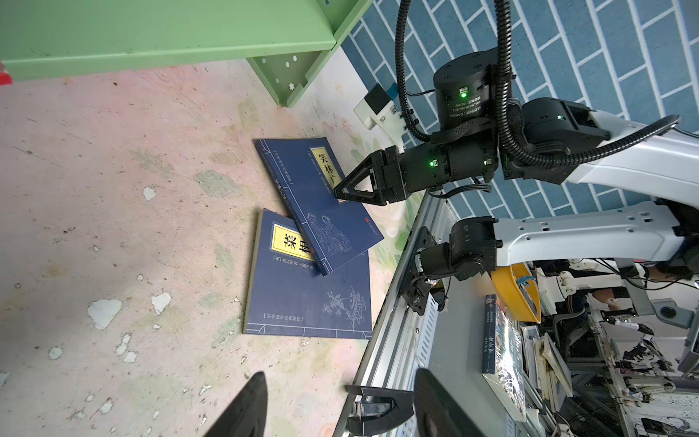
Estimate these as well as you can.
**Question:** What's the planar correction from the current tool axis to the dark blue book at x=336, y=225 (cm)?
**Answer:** left: 0.2 cm, down: 5.4 cm

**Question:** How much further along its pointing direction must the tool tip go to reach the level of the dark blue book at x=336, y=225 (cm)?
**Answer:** 26.1 cm

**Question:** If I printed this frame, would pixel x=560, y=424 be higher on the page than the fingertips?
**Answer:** no

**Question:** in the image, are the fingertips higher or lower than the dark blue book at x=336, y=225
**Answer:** lower

